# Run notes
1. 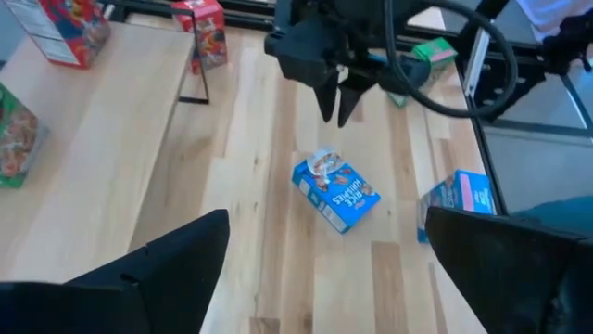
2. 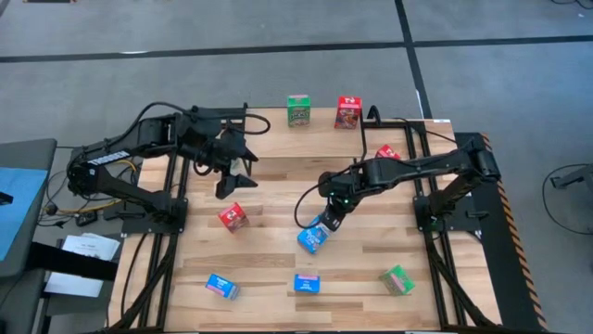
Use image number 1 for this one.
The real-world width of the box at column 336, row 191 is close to 9 cm.
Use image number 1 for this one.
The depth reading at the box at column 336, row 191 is 45 cm.
